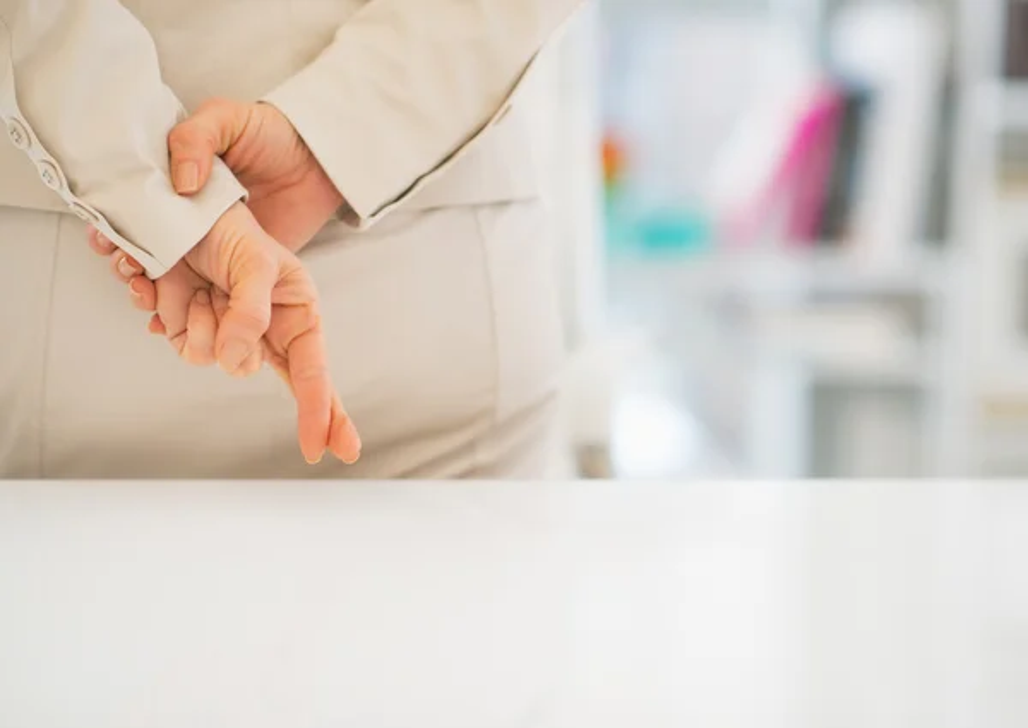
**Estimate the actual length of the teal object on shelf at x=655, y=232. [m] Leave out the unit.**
0.18

